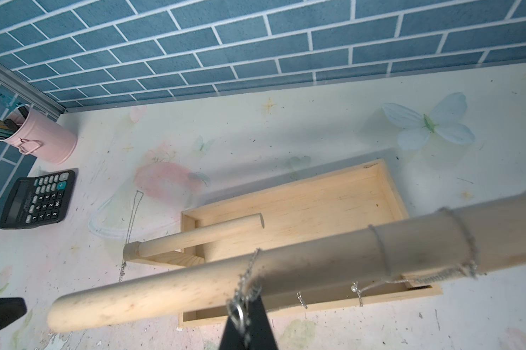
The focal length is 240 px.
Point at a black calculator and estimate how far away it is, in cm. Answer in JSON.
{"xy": [36, 204], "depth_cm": 54.0}
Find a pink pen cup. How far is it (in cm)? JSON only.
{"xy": [41, 138], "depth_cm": 55.0}
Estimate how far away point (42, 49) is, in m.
0.539
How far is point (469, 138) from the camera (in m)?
0.324
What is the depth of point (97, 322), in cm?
11.8
